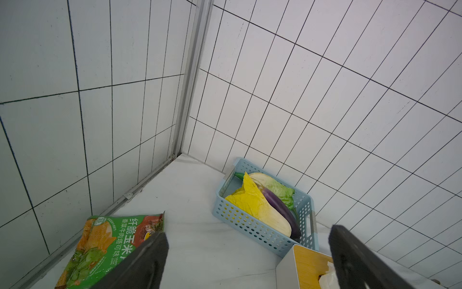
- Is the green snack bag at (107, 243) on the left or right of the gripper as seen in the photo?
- left
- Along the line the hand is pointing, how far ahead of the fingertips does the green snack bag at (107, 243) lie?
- 0.128 meters
